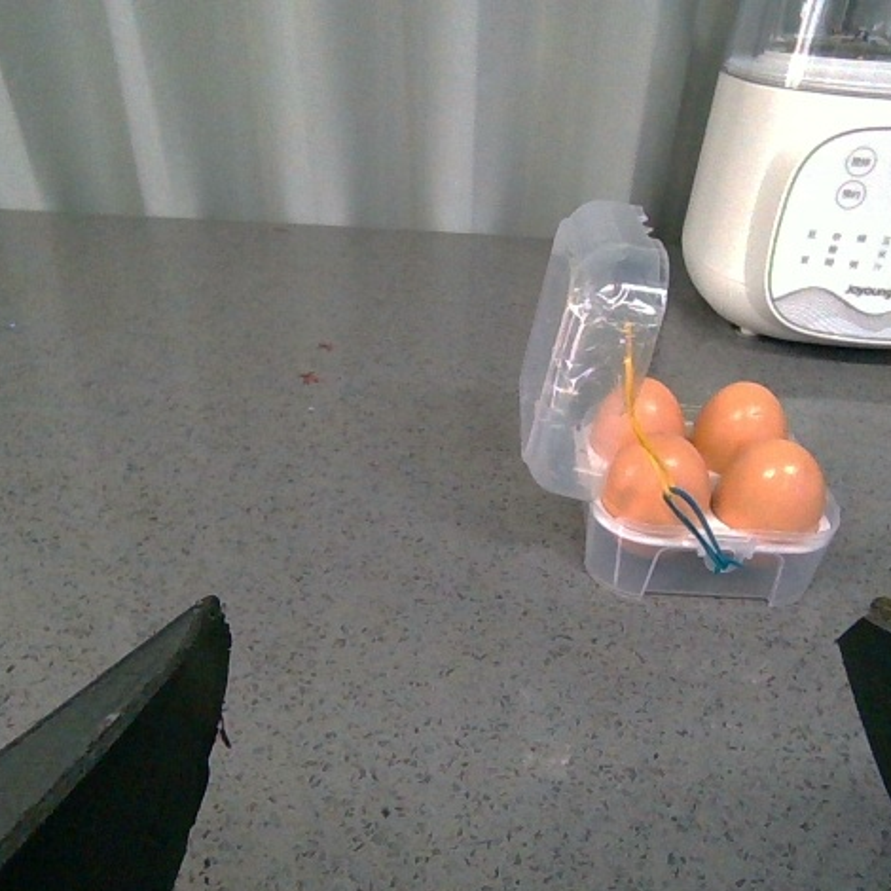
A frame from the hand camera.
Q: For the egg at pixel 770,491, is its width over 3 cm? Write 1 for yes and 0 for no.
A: 1
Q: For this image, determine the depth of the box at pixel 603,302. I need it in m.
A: ~0.244 m
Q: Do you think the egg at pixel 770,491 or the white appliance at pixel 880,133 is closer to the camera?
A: the egg
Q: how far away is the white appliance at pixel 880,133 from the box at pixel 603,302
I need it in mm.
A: ~315 mm
